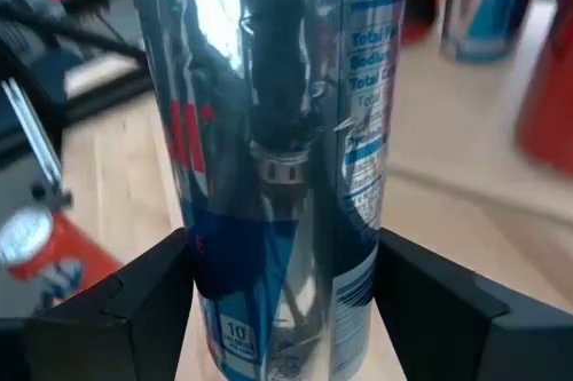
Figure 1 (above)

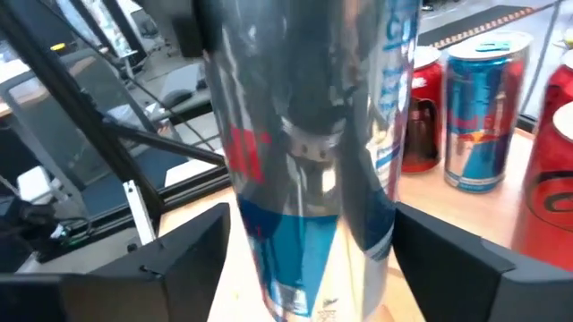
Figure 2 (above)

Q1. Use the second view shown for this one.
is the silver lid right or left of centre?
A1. right

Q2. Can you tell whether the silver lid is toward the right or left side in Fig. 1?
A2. left

